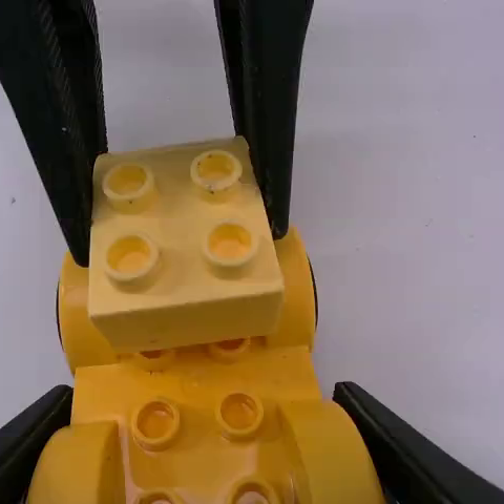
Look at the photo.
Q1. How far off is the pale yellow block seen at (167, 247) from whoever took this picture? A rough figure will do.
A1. 0.07 m

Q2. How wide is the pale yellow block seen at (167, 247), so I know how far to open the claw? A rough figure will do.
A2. 0.03 m

